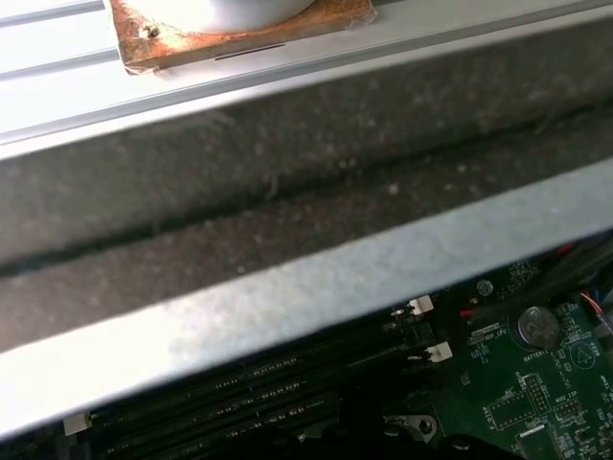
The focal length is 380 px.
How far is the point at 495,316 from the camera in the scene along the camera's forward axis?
0.179 metres

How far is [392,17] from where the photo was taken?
0.247 metres

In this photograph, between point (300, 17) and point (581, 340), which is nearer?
point (581, 340)

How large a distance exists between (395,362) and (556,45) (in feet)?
0.504

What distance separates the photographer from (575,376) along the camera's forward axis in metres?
0.174

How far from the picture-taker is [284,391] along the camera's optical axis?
0.161 meters

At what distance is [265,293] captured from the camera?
0.088 ft

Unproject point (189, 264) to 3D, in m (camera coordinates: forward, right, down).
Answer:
(0.027, -0.008, 0.002)

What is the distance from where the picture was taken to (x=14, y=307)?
0.083 ft

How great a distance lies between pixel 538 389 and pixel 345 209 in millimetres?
190

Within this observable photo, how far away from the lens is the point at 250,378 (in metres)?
0.162

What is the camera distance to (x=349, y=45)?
238 millimetres

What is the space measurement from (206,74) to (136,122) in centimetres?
5.0

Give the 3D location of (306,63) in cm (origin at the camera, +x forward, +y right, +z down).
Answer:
(23.3, -0.1, -10.6)

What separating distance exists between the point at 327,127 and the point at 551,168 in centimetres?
1.9

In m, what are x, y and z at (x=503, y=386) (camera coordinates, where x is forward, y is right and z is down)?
(0.170, 0.089, 0.069)

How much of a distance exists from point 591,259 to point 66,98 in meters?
0.259

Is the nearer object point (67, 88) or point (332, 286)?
point (332, 286)

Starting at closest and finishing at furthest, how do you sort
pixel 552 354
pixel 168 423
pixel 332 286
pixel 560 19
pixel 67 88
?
1. pixel 332 286
2. pixel 168 423
3. pixel 552 354
4. pixel 67 88
5. pixel 560 19

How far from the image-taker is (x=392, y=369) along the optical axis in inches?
6.55

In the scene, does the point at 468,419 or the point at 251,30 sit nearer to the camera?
the point at 468,419

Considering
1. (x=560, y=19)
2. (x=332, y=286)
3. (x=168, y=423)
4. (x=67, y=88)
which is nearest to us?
(x=332, y=286)
